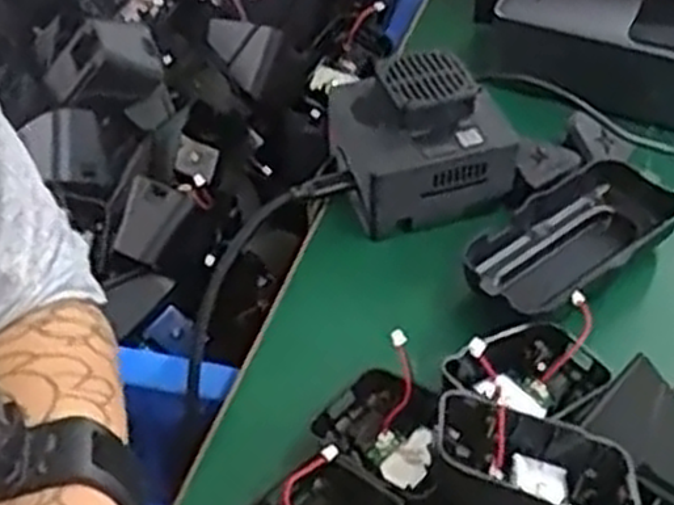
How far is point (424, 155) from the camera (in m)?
0.457
